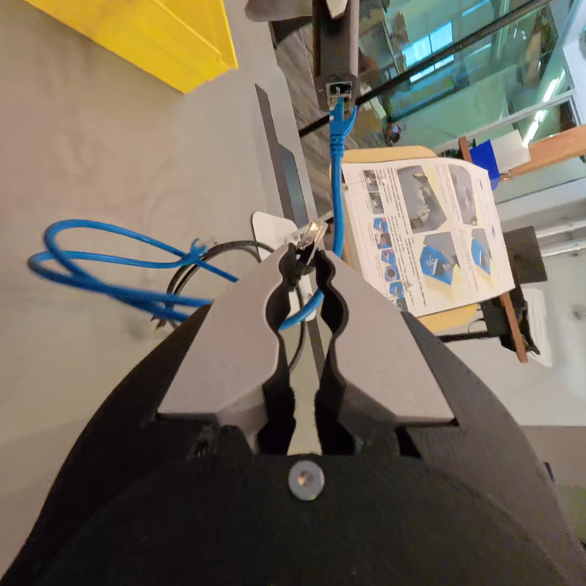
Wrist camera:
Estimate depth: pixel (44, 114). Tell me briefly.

Close to 292 mm.

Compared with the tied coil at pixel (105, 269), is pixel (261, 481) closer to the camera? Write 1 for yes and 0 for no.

1

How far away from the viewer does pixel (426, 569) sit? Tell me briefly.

Somewhere near 42 mm.

